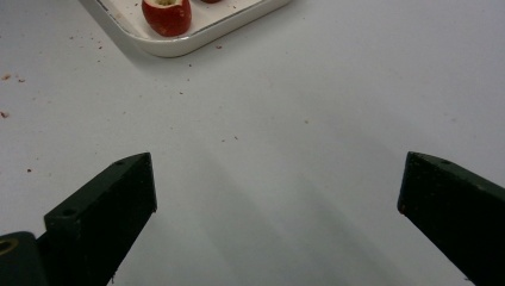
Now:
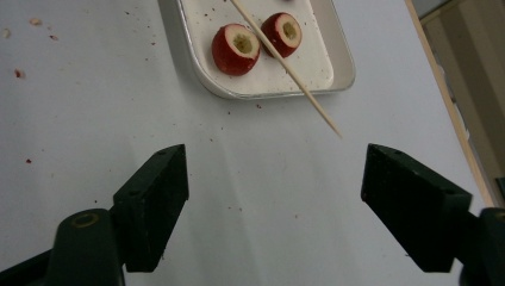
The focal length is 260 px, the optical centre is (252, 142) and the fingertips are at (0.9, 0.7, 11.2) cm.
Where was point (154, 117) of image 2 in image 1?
[120, 98]
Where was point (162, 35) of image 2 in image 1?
[105, 37]
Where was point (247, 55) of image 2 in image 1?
[172, 4]
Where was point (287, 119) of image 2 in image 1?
[256, 43]
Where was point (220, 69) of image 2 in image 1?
[163, 34]
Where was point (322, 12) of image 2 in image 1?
out of view
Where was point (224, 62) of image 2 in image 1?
[158, 24]
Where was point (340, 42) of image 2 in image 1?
out of view
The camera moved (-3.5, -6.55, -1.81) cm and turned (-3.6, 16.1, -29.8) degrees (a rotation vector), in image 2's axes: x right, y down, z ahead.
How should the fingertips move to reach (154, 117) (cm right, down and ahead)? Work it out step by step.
Same point in image 1: (120, 98)
Lens distortion: small
With the camera's turn undone = (120, 98) rotated by (3.6, -16.1, 29.8) degrees = (66, -23)
Shift in y = -23 - 117 = -140 px
Pixels from centre = -23 - 142 = -165 px
Depth = (focal length × move down - pixels from centre × move ahead) / shift = (260 × (-6.55) - (-165) × (-1.81)) / (-140) = (-1703 - 298.65) / (-140) = -2001.65 / (-140) = 14.3 cm
Right of the camera = (x - centre x) × depth / focal length = (154 - 252) × 14.3 / 260 = -5.4 cm
Down from the camera = (y - centre y) × depth / focal length = (117 - 142) × 14.3 / 260 = -1.4 cm
Offset = (right, down, depth) - fingertips = (-5.4, -1.4, 14.3) - (0.9, 0.7, 11.2) = (-6.3, -2.1, 3.1) cm
Between the fingers? no
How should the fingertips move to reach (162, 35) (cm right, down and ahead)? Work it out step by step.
Same point in image 1: (105, 37)
Lens distortion: small
With the camera's turn undone = (105, 37) rotated by (3.6, -16.1, 29.8) degrees = (85, -101)
Shift in y = -101 - 35 = -136 px
Pixels from centre = -101 - 142 = -243 px
Depth = (focal length × move down - pixels from centre × move ahead) / shift = (260 × (-6.55) - (-243) × (-1.81)) / (-136) = (-1703 - 439.83) / (-136) = -2142.83 / (-136) = 15.8 cm
Right of the camera = (x - centre x) × depth / focal length = (162 - 252) × 15.8 / 260 = -5.5 cm
Down from the camera = (y - centre y) × depth / focal length = (35 - 142) × 15.8 / 260 = -6.5 cm
Offset = (right, down, depth) - fingertips = (-5.5, -6.5, 15.8) - (0.9, 0.7, 11.2) = (-6.4, -7.2, 4.6) cm
Between the fingers? no
